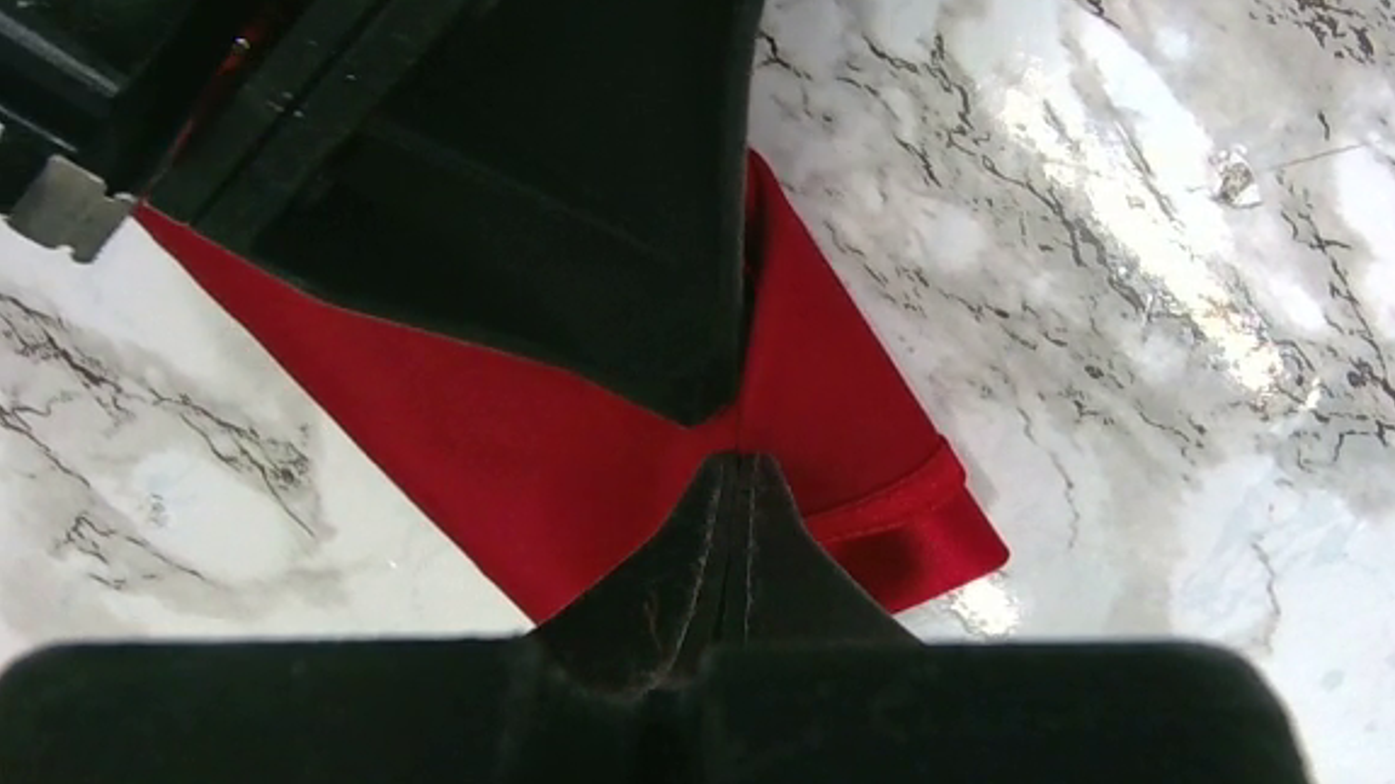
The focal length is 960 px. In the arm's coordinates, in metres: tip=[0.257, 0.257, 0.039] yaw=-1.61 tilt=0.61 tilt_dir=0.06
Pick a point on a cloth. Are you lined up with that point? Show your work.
Cloth: pixel (544, 457)
Spot straight below the gripper: (751, 442)
Offset right in the picture ≈ -0.038 m
Offset up in the picture ≈ -0.004 m
Picture right, in the arm's axes = (cos(yaw), sin(yaw)) = (cos(-1.61), sin(-1.61)) = (-0.039, -0.999)
Picture up, in the arm's axes = (-sin(yaw), cos(yaw)) = (0.999, -0.039)
Move = offset right * picture right + offset up * picture up = -0.038 * (-0.039, -0.999) + (-0.004) * (0.999, -0.039) = (-0.003, 0.038) m
New position = tip + move = (0.257, 0.257) + (-0.003, 0.038) = (0.254, 0.295) m
Length of the move = sqrt((-0.003)^2 + 0.038^2) = 0.038 m
Lined up (within 0.02 m)? 0.038 >= 0.02, so no
